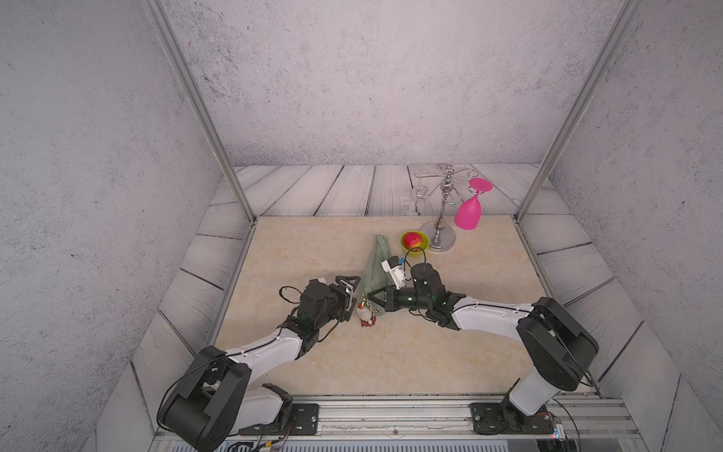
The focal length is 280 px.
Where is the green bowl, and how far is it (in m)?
(414, 243), 1.066 m
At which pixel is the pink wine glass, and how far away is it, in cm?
(467, 216), 99.2 cm
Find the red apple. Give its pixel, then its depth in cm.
(413, 242), 106.7 cm
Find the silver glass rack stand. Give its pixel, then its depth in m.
(440, 236), 1.148 m
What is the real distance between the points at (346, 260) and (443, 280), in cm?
36.9
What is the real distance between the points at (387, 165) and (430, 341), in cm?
63.9
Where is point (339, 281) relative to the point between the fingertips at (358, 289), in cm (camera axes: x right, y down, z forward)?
-4.9, -3.4, -8.0
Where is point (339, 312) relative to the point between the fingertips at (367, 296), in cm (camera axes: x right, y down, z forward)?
-7.5, 2.9, -6.2
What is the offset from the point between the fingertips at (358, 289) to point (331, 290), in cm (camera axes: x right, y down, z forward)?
-7.2, -1.1, -7.9
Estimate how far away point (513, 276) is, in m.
1.043
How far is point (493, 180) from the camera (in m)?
1.135
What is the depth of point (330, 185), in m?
1.148
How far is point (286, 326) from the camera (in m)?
0.657
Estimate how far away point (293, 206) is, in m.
1.236
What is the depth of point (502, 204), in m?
1.234
